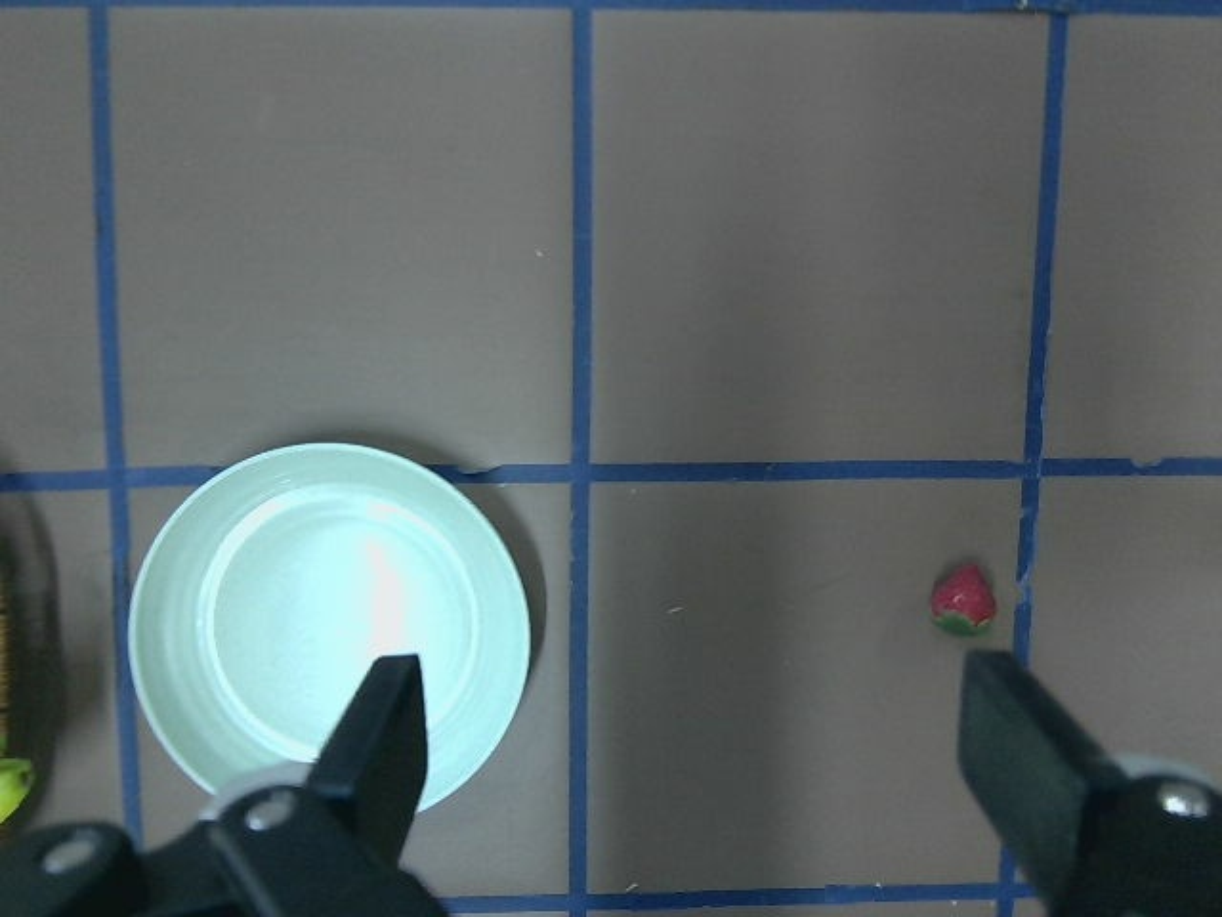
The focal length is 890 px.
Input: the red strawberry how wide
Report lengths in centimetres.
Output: Approximately 3.3 centimeters.
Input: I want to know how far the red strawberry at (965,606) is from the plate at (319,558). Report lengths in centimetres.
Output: They're about 33.5 centimeters apart.
